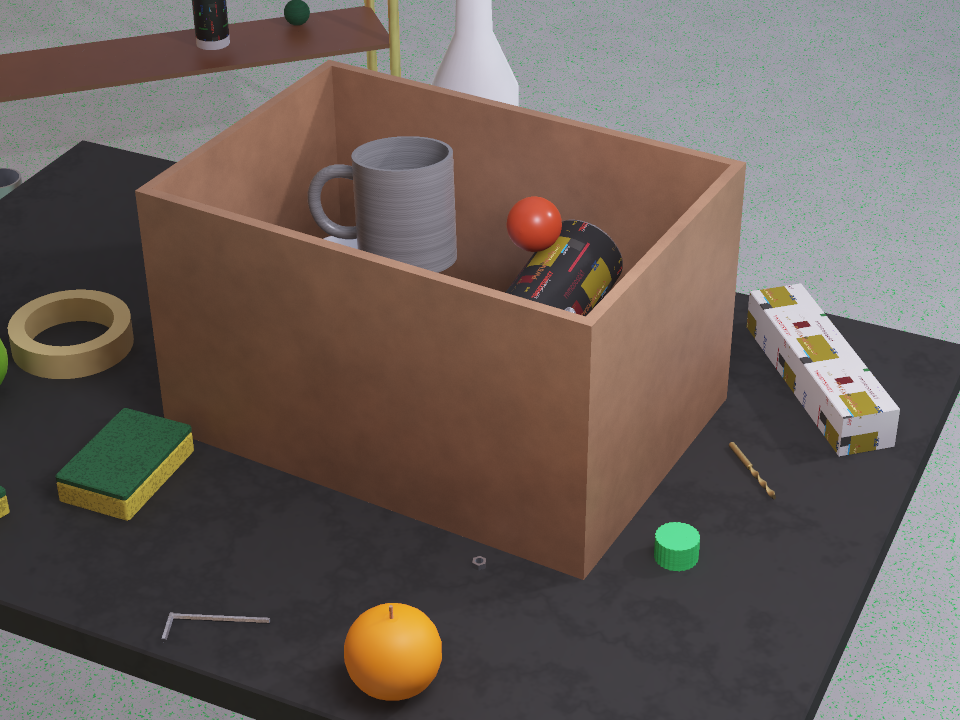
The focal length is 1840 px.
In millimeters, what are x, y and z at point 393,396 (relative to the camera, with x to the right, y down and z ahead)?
(-63, 27, 1337)

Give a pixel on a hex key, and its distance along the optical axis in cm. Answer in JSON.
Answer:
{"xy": [209, 618], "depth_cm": 129.8}

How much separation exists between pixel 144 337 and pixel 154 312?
18.2 centimetres

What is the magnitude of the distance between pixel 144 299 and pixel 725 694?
0.686 metres

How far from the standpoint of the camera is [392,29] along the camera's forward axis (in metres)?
2.949

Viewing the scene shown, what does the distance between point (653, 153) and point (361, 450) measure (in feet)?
1.056

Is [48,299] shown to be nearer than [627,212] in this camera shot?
No

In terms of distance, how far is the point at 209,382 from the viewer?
1.434 metres

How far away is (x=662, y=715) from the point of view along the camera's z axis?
122.1cm

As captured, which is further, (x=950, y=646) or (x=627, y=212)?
(x=950, y=646)

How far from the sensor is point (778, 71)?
11.450ft

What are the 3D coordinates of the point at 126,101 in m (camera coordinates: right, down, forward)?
(-0.655, -0.479, 3.406)

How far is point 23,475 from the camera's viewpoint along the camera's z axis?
56.73 inches

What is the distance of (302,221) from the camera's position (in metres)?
1.570

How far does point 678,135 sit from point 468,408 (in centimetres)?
205.1

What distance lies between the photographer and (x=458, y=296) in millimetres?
1256

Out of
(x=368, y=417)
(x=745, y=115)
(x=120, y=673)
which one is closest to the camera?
(x=368, y=417)

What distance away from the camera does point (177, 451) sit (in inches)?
56.58
